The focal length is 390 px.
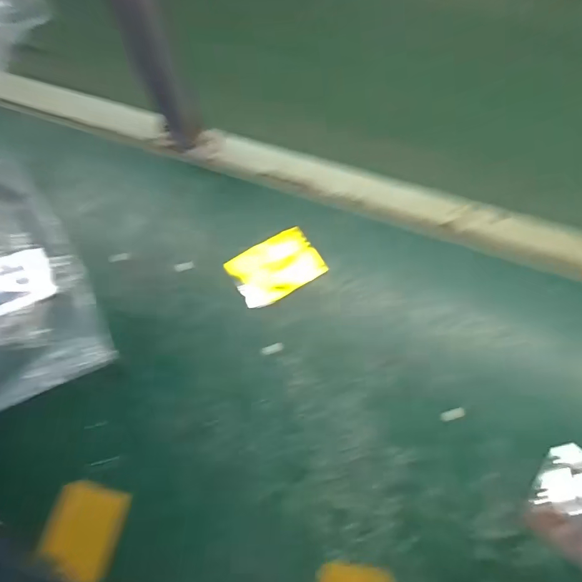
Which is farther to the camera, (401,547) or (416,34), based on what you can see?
(416,34)

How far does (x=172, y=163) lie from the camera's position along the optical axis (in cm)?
43.1

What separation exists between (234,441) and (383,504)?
0.443 feet

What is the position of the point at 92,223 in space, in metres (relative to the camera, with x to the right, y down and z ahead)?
(-0.212, -0.072, 0.410)

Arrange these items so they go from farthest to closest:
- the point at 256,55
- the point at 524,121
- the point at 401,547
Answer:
the point at 256,55, the point at 524,121, the point at 401,547

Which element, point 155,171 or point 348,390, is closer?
point 348,390

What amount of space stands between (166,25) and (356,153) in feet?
1.237

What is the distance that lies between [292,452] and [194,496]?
3.48 inches

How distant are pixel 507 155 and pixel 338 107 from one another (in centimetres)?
30.1

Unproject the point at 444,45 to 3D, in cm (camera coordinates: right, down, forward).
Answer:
(25.2, -40.1, 63.0)

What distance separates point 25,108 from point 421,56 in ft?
1.956

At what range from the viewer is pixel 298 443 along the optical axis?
13.06 inches

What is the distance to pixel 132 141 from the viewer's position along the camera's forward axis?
0.443 m

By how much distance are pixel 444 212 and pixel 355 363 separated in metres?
0.192

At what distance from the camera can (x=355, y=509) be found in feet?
1.043

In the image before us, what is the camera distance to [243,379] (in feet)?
1.158

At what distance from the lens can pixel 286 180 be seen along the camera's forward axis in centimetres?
42.6

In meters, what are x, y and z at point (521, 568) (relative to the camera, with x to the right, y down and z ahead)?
(0.181, 0.218, 0.302)

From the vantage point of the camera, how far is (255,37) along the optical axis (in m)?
0.657

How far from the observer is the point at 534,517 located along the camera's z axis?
1.026ft

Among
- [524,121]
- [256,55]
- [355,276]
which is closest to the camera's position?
[355,276]

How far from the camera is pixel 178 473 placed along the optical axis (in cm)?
32.5

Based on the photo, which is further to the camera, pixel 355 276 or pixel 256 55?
pixel 256 55
